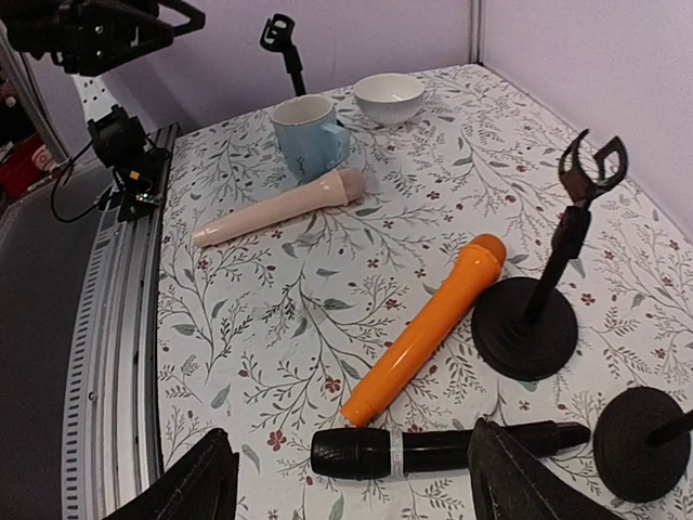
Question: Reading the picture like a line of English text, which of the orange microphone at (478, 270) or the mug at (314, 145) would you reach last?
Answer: The orange microphone

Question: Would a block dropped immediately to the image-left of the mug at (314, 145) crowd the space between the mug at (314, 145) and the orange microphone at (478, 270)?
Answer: No

